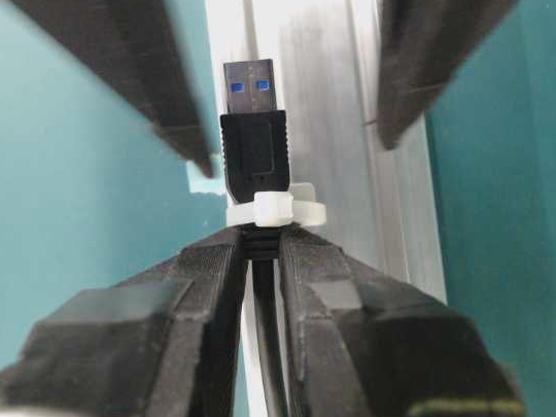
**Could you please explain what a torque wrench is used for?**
It is used to tighten a nut or bolt to a specific torque.

**How much deeper does the point at (344, 113) sit in the image than the plug at pixel (252, 158)? Report lengths in centimeters. Answer in JSON.**
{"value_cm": 5.6}

**How far is the point at (13, 93) from me, looking through this camera? Report lengths in centimeters. Answer in JSON.**
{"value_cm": 22.1}

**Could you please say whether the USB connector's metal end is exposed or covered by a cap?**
Exposed

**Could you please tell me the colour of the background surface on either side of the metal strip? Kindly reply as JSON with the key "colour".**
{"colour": "teal"}

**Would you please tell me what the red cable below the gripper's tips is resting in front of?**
The cable is black; a metal strip.

